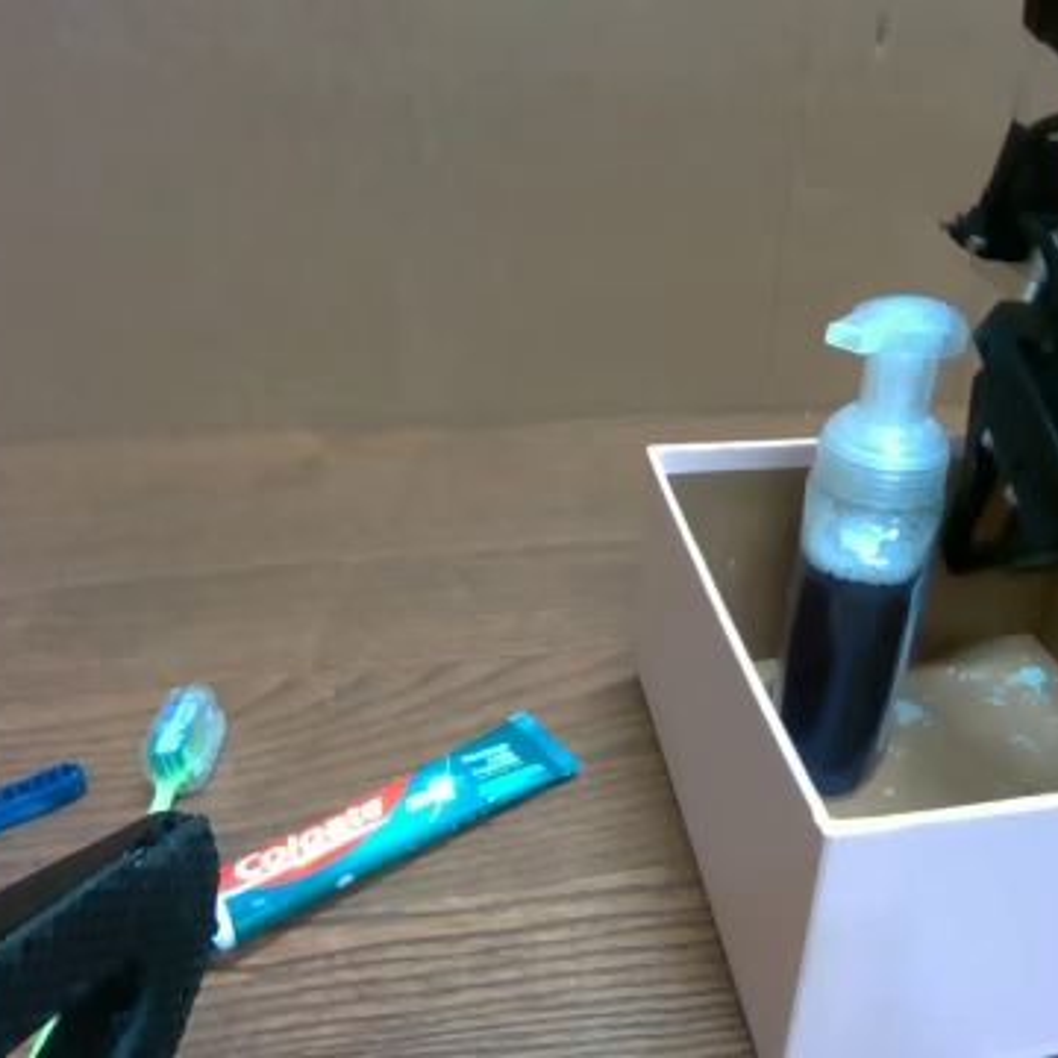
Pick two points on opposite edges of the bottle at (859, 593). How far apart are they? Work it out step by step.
Real size ≈ 17.1 cm
Opposite edges: (830, 795), (903, 298)
Size in pixels = √((903 − 830)² + (795 − 298)²) = 502 px
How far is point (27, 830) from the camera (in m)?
0.309
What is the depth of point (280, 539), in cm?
47.8
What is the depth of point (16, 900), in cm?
7.2
